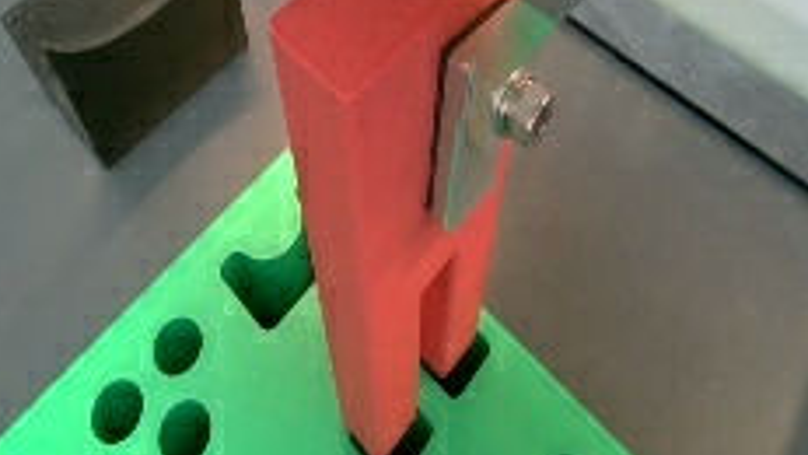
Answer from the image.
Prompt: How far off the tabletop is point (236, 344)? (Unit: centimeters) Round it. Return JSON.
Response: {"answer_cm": 5}

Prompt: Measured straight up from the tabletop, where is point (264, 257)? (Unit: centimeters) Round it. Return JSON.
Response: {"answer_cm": 5}

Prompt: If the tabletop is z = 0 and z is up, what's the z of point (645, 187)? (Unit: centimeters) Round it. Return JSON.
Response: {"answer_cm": 0}

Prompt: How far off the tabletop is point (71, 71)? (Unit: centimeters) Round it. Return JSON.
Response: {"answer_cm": 6}

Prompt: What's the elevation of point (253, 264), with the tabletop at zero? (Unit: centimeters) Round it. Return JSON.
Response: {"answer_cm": 5}

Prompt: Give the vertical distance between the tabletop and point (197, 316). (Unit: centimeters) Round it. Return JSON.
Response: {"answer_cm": 5}

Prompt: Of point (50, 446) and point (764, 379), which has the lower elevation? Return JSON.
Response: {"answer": "point (764, 379)"}

